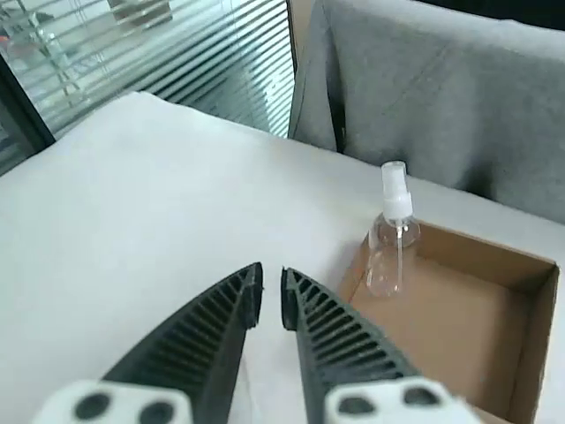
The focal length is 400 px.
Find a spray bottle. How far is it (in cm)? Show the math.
Position in the image: (395, 230)
Edges: (373, 225), (420, 234)
Apparent size = sqrt((420 - 373)^2 + (234 - 225)^2) = 48 px
True size: about 4.3 cm
Distance = focal length * true size / apparent size = 400 * 4.3 / 48 = 35.8 cm
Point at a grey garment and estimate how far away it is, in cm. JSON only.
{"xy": [442, 90], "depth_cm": 41.7}
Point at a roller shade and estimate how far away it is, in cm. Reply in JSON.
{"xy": [86, 41], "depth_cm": 60.9}
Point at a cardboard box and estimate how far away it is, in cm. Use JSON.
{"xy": [470, 317], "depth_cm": 37.2}
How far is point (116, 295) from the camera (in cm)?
41.9
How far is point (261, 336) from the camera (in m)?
0.374
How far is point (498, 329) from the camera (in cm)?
36.1
